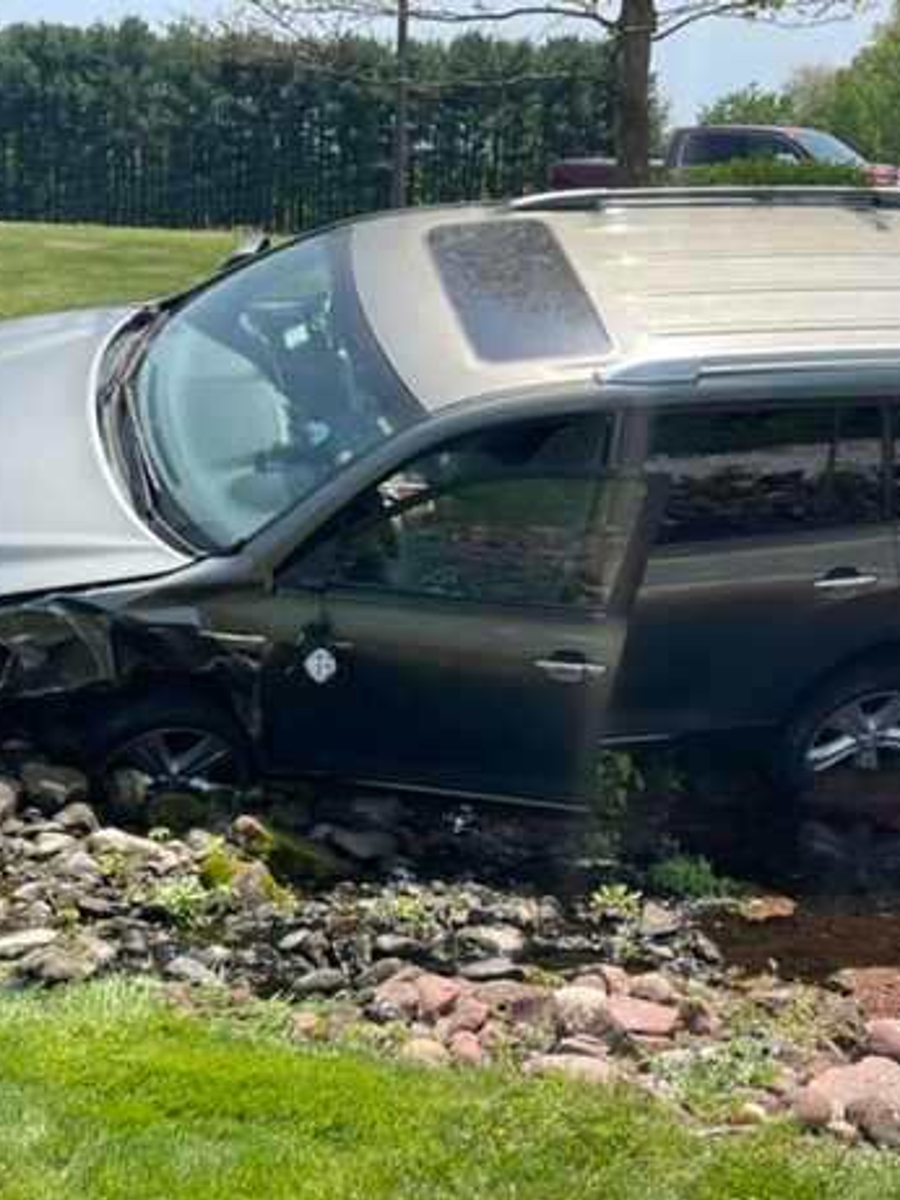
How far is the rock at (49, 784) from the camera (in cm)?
737.1
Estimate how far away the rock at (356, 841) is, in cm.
761.3
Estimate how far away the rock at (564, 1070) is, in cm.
554.3
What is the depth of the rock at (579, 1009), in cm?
602.3
